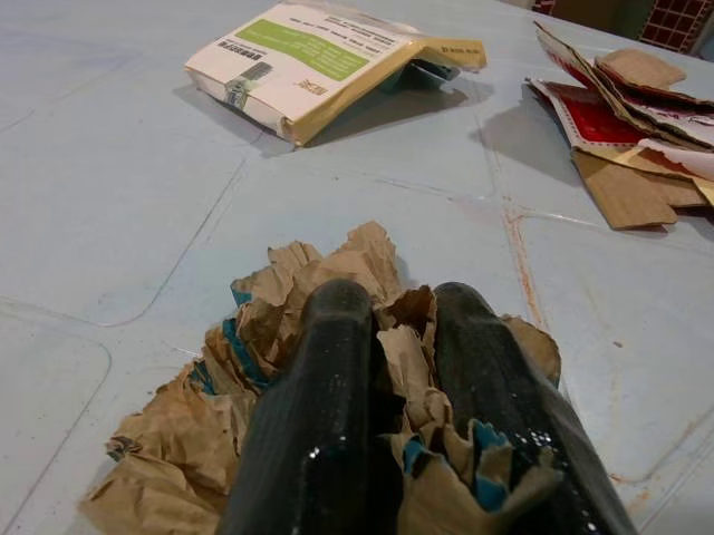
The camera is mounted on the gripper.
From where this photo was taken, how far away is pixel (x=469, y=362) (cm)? 7.2 cm, roughly.
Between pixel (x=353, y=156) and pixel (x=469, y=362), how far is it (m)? It comes to 0.150 m.
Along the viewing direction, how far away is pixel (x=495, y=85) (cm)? Its depth is about 29.4 cm.
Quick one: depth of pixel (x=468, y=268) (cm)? Approximately 15.0 cm.
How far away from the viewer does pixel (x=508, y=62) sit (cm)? Approximately 33.5 cm.
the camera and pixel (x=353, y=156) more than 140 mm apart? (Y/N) Y.
